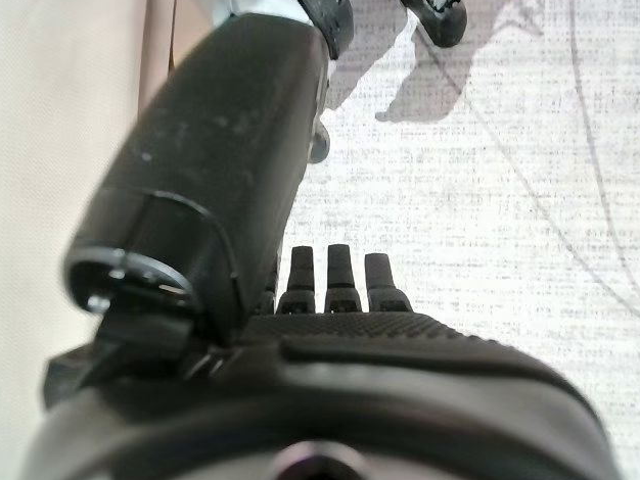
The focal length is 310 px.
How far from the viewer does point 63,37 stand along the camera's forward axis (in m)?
0.249

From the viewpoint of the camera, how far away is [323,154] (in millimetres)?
613

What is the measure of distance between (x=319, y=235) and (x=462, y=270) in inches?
11.07

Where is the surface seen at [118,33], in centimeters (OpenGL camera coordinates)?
(-20.1, 20.6, -29.3)

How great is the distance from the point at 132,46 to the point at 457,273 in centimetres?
61.3

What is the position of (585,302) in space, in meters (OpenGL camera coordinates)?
(0.484, -0.115, -0.605)

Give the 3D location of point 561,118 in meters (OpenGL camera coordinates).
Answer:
(0.418, 0.211, -0.567)

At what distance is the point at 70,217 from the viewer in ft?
0.882

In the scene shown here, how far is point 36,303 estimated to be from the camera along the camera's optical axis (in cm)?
25.4

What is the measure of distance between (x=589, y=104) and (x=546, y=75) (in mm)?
88

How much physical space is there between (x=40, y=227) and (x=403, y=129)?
56.2 centimetres

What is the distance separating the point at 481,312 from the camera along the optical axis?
0.623m

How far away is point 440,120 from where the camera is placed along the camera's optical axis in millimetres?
588

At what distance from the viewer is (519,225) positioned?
597mm

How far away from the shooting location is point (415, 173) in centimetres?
60.3

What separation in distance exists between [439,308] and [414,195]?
22.8cm

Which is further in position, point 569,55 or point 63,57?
point 569,55

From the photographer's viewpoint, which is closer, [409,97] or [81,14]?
[81,14]

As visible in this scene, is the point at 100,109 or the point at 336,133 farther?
the point at 336,133

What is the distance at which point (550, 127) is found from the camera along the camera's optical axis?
0.571 meters

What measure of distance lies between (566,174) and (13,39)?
2.506ft
